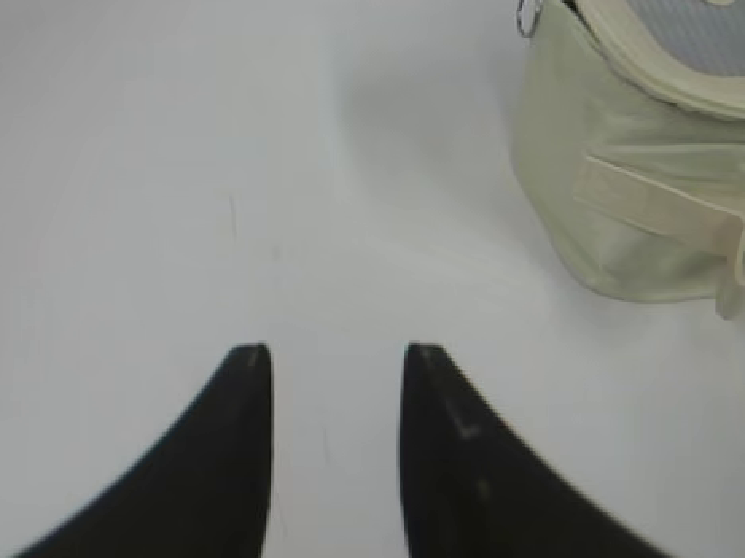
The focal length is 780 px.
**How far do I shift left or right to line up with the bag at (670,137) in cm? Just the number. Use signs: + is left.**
-13.7

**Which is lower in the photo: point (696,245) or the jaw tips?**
the jaw tips

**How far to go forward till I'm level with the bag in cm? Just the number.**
20.4

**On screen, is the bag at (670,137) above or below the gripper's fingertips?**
above

